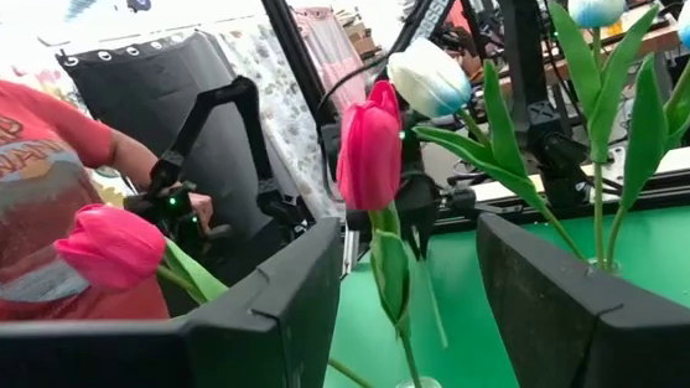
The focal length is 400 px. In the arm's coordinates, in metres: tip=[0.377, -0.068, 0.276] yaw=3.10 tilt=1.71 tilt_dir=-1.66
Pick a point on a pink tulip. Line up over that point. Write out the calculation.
Pink tulip: pixel (368, 163)
Spot straight below the gripper: below the image
Error right in the image ≈ -0.010 m
Error up in the image ≈ 0.062 m
Image right, in the arm's axes = (cos(yaw), sin(yaw)) = (cos(3.10), sin(3.10)) = (-0.999, 0.042)
Image up, in the arm's axes = (-sin(yaw), cos(yaw)) = (-0.042, -0.999)
Move = error right * image right + error up * image up = -0.010 * (-0.999, 0.042) + 0.062 * (-0.042, -0.999) = (0.007, -0.062) m
New position = tip + move = (0.377, -0.068) + (0.007, -0.062) = (0.384, -0.130) m
Length of the move = sqrt(0.007^2 + (-0.062)^2) = 0.062 m
Lined up to begin with (within 0.02 m)? 0.062 >= 0.02, so no
